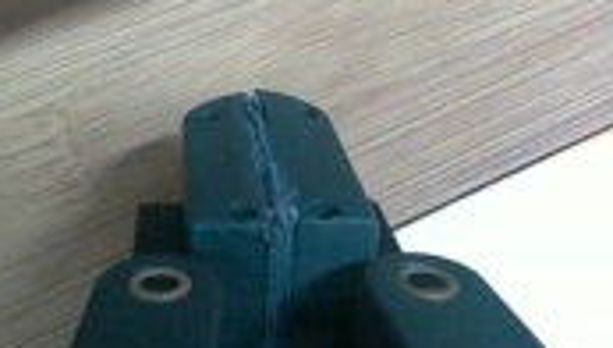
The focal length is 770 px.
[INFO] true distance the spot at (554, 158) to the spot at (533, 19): 2.6 cm.
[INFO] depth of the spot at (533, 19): 13.7 cm.
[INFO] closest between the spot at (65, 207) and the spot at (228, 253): The spot at (228, 253).
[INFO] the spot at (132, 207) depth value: 11.4 cm.
